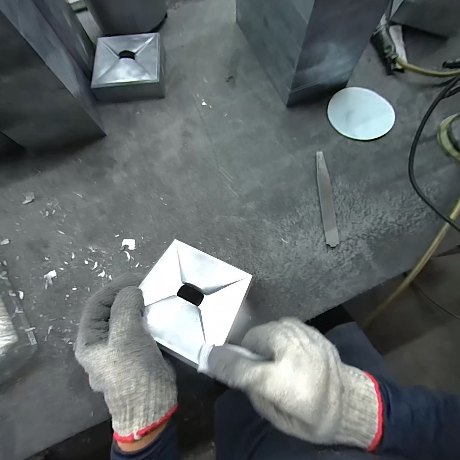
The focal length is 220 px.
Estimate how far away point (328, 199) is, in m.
0.356
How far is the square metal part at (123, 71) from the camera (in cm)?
43.4
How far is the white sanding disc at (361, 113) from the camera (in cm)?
40.7
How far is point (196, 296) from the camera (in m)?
0.266
